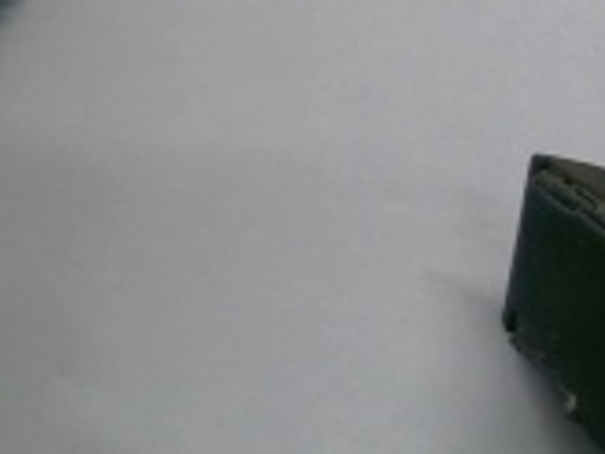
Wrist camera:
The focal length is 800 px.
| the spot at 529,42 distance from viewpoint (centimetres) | 15.0 |
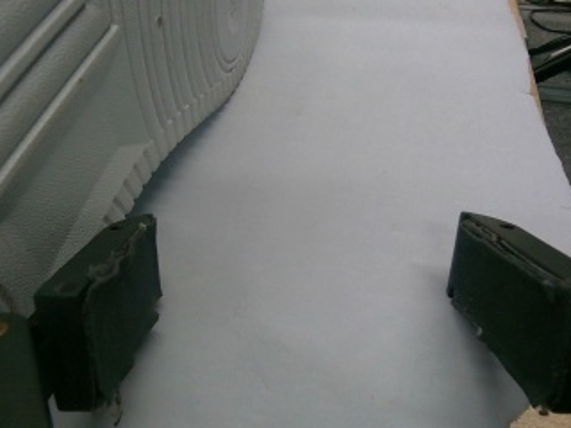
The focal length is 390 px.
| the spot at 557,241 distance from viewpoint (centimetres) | 11.6 |
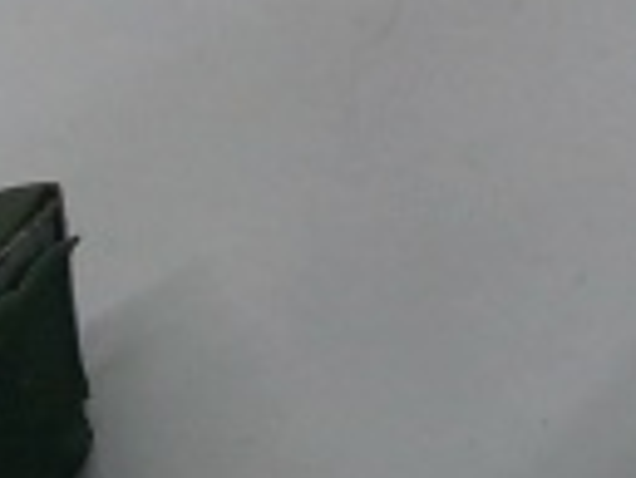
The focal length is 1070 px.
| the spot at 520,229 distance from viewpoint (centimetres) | 11.4 |
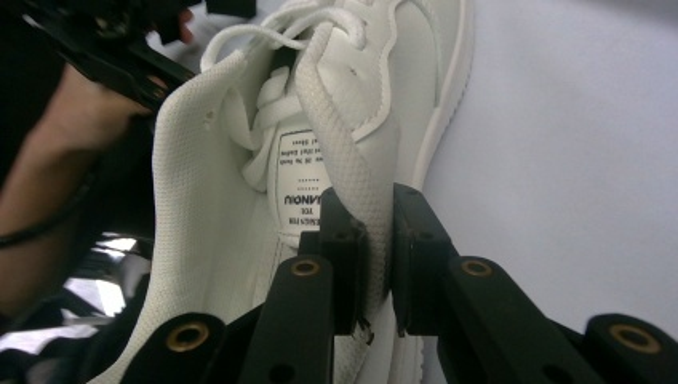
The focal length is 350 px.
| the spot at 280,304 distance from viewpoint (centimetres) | 6.0 |
